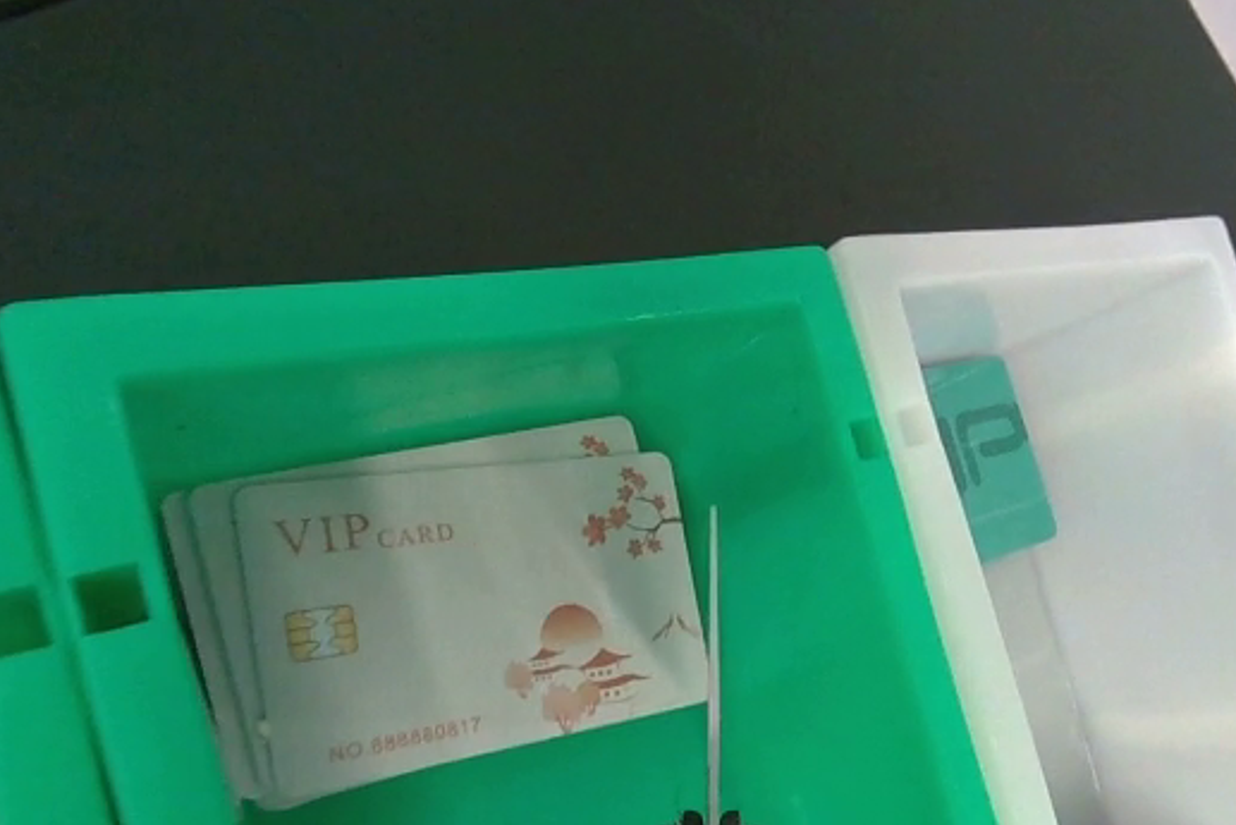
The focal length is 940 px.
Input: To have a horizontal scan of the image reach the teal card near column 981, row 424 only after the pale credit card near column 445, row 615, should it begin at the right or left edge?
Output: Left
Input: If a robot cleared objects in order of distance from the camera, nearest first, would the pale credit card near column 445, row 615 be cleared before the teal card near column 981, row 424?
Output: Yes
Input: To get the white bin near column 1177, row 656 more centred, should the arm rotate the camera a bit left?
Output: No
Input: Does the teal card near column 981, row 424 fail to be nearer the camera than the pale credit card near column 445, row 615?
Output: Yes
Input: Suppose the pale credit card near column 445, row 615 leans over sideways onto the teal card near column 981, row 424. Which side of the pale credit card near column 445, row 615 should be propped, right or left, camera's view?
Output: Right
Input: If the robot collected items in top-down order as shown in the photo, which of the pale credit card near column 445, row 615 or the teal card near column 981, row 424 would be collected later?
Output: The pale credit card
